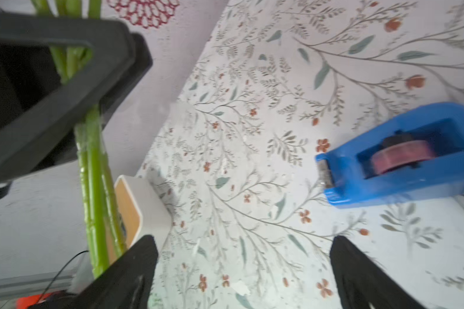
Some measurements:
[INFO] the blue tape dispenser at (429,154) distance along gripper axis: 6 centimeters
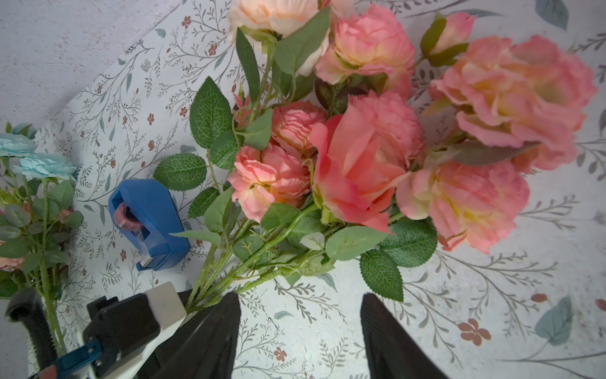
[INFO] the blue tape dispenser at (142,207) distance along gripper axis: 16 centimeters
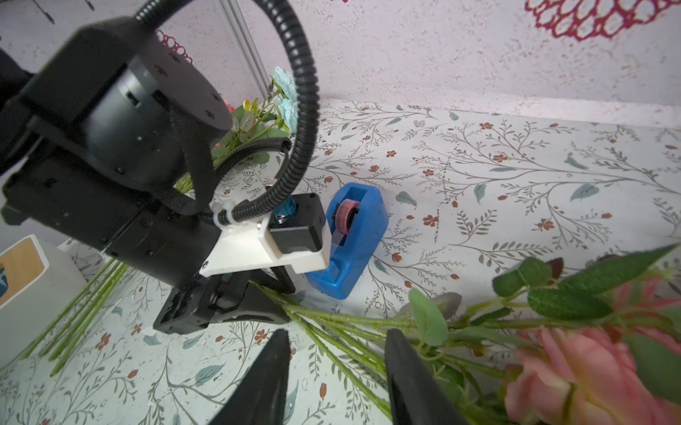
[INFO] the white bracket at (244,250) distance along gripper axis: 7 centimeters
